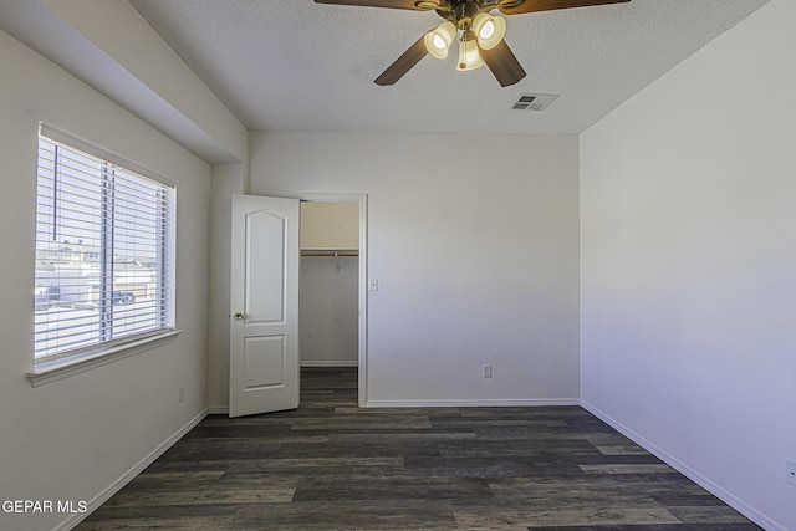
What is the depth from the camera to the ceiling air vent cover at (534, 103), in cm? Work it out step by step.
Edge pixels: (511, 108), (558, 94)
Actual span parallel to the image plane ~ 39.2 cm
Span in pixels = sqrt((558 - 511)**2 + (108 - 94)**2) = 49 px
Focal length ~ 380 px
Depth = focal length * actual span / span in pixels = 380 * 39.2 / 49 = 304.0 cm
